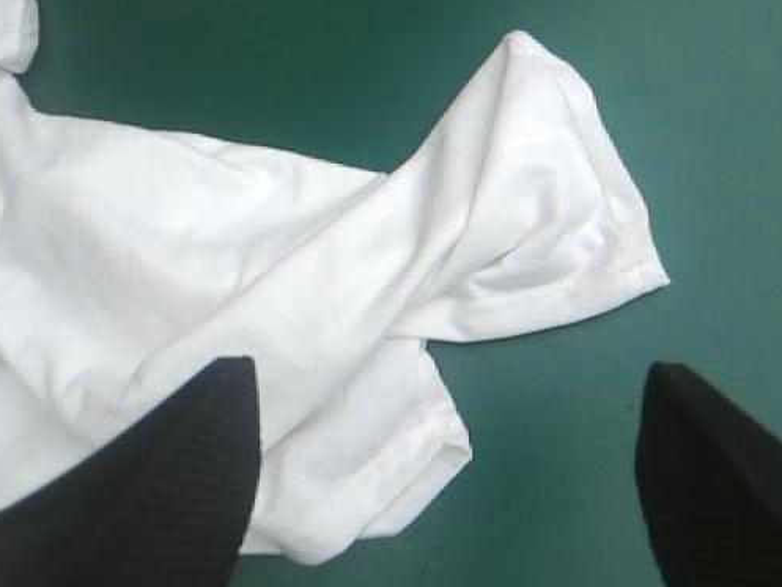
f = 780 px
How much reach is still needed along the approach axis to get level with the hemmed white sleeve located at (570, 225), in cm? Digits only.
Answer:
23.7
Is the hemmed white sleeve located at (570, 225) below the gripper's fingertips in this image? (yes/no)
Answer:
No.
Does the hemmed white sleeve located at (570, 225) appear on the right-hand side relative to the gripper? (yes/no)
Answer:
Yes.
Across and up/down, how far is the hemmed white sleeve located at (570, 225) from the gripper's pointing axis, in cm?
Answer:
right: 5.8 / down: 6.3
